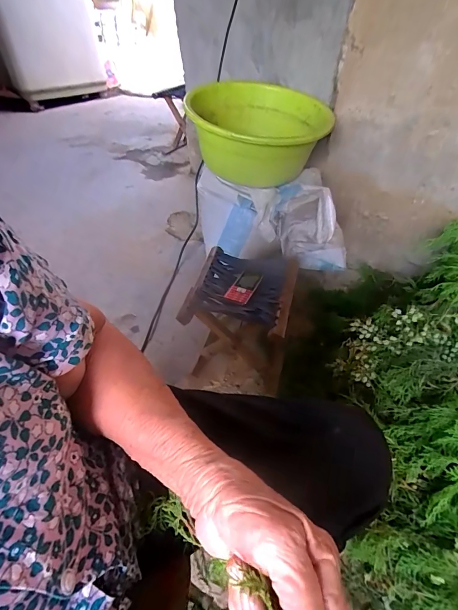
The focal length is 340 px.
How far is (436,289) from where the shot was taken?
805 millimetres

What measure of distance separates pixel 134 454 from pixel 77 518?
5.5 centimetres

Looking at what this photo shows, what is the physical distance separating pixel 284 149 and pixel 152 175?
40.96 inches

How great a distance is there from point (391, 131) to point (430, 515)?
3.320ft

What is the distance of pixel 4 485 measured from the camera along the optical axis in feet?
0.640

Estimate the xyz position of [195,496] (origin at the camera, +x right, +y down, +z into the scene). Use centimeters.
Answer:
(-2.3, 13.1, 23.4)

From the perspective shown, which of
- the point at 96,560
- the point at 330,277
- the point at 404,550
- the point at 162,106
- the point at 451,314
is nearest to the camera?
the point at 96,560

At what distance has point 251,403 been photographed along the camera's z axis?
13.92 inches

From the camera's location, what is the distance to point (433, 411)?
24.51 inches

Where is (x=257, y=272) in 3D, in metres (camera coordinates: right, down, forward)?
(0.070, -0.081, 0.846)

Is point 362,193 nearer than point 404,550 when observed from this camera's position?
No

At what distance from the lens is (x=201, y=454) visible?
0.242 meters

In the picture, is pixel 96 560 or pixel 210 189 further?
pixel 210 189

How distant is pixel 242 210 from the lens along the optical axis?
42.84 inches

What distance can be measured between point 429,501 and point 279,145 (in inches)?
33.51

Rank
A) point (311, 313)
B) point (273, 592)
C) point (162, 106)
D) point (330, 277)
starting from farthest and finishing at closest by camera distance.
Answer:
point (162, 106) → point (330, 277) → point (311, 313) → point (273, 592)

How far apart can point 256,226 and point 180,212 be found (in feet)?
1.731

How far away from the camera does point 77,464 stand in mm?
260

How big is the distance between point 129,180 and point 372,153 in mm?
1169

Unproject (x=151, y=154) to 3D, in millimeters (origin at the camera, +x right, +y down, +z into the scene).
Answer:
(-453, -879, 1991)

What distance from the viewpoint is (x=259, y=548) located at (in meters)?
0.188

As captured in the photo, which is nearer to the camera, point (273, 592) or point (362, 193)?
point (273, 592)

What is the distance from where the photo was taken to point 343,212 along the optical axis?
1.182 m
